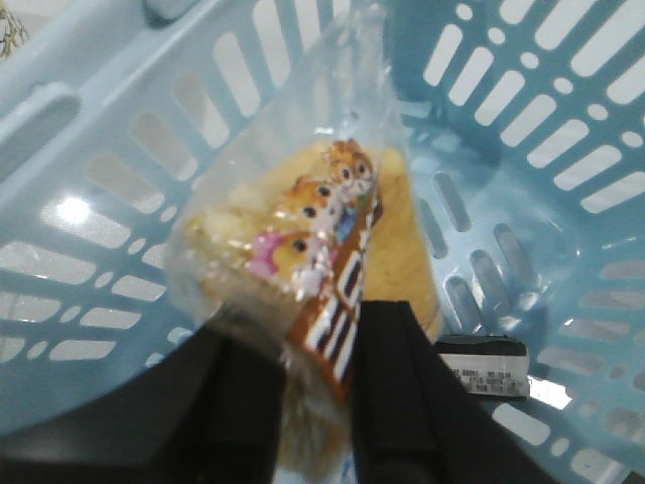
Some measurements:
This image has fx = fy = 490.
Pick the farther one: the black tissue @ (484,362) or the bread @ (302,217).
That would be the black tissue.
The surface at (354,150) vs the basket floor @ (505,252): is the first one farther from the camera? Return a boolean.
false
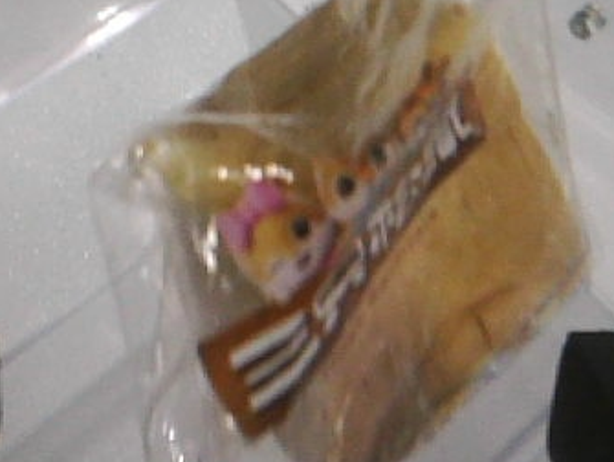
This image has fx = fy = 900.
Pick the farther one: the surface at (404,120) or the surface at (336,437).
That would be the surface at (336,437).
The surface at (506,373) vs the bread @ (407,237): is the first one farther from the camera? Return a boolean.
true
